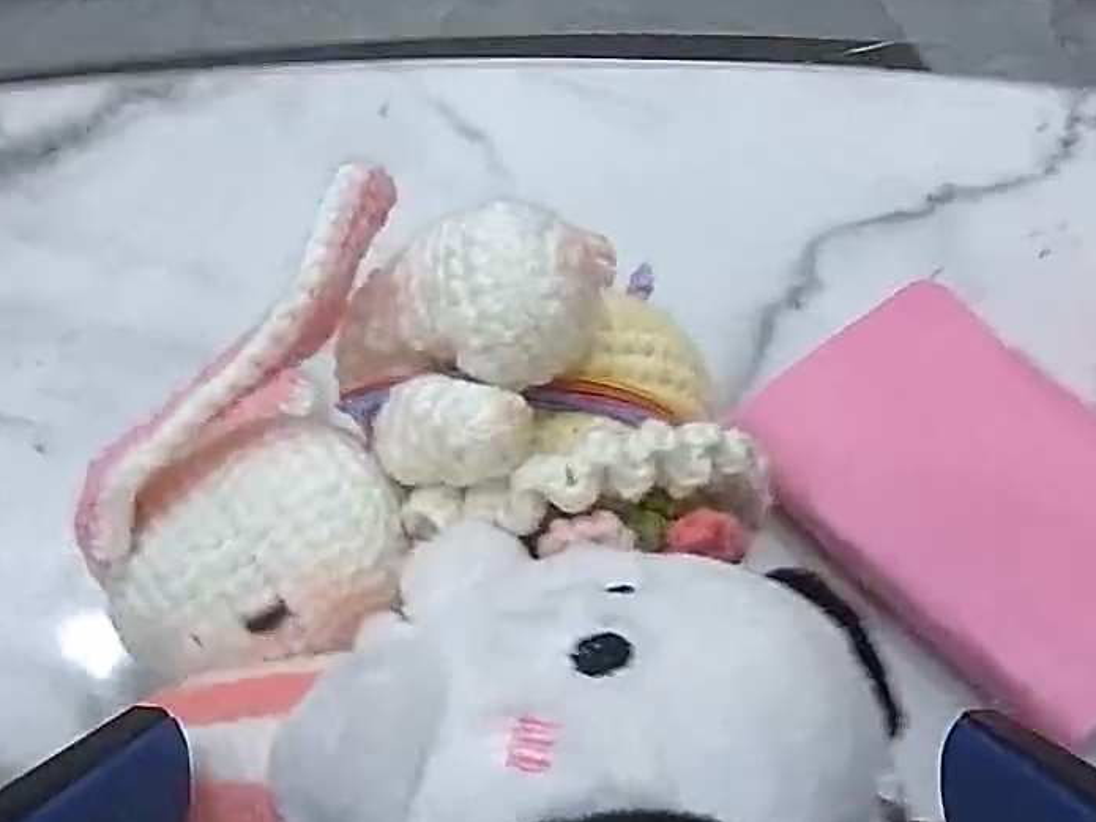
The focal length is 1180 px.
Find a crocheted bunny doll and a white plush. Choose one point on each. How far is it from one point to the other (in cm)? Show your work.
Crocheted bunny doll: at (237, 534), depth: about 18.1 cm
White plush: at (456, 732), depth: about 12.5 cm
Difference in the image plane: about 4.4 cm
Depth difference = 18.1 - 12.5 = 5.6 cm
Straight-line distance = sqrt(difference in the image plane^2 + depth difference^2) = sqrt(4.4^2 + 5.6^2) = 7.1 cm
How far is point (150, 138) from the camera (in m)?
0.341
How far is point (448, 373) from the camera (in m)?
0.186
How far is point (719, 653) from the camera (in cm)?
13.4
